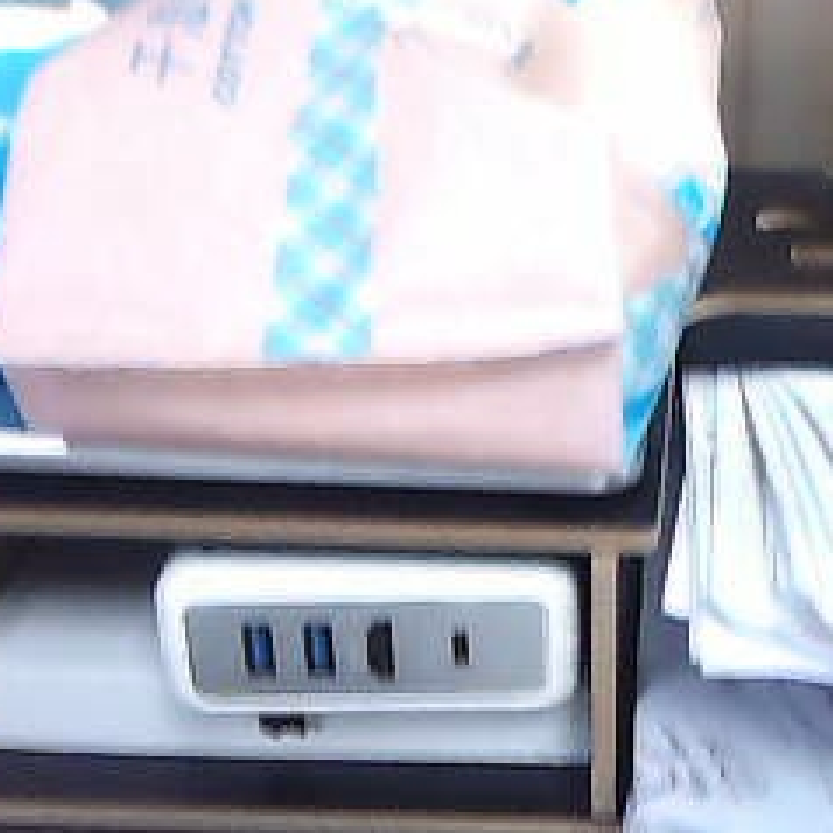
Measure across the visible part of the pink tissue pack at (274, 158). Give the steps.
Physical size ≈ 13.4 cm
Opposite edges: (16, 136), (717, 198)
Size in pixels = √((717 - 16)² + (198 - 136)²) = 704 px
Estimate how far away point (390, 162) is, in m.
0.270
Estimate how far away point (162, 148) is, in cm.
26.9
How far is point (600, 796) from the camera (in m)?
0.317
